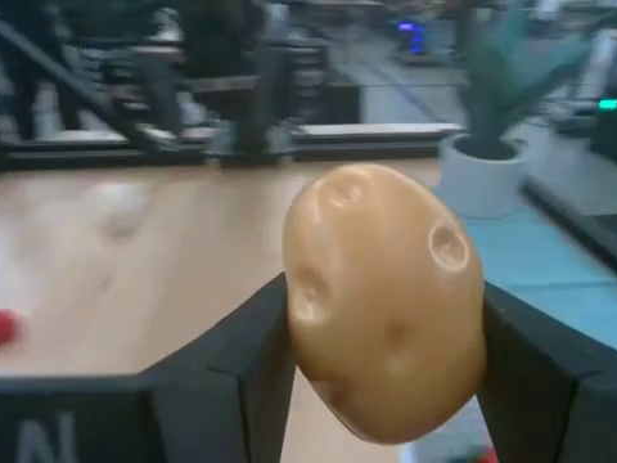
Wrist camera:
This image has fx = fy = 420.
The spot at (x=293, y=275) lies at roughly 8.6 centimetres from the camera.
The spot at (x=310, y=178) lies at roughly 60.0 centimetres from the camera.
The spot at (x=525, y=329) lies at roughly 7.0 centimetres from the camera.
The spot at (x=535, y=320) lies at roughly 7.3 centimetres from the camera.
The spot at (x=178, y=130) lies at roughly 35.1 centimetres from the camera.
The spot at (x=378, y=355) lies at roughly 7.7 centimetres from the camera.
The distance separating the spot at (x=232, y=256) and the spot at (x=310, y=178) is roughly 21.3 centimetres.
Along the camera's viewing axis, the spot at (x=232, y=256) is 43.0 centimetres out.
